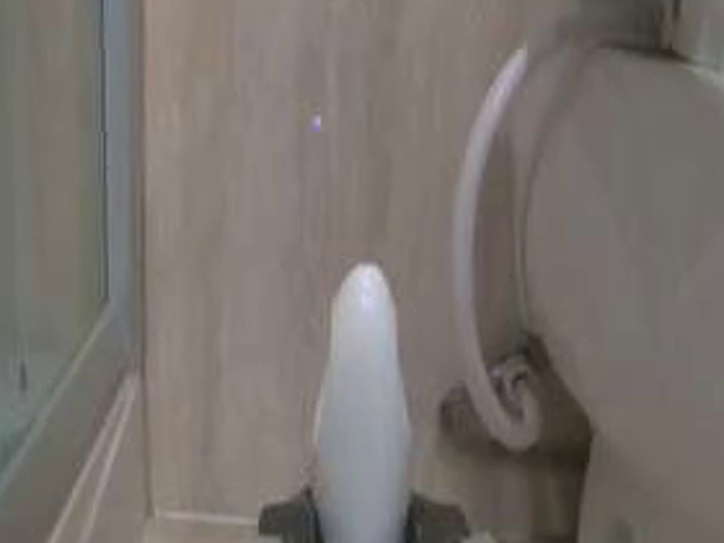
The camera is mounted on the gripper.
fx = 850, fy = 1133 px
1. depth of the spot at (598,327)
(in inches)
21.0 in.
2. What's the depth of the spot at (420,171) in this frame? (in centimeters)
Roughly 76.1 cm.
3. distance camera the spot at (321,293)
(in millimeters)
The depth is 761 mm.
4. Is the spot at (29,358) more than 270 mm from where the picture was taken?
Yes.
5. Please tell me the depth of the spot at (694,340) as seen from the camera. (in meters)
Its depth is about 0.432 m.
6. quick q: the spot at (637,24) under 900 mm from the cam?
Yes.
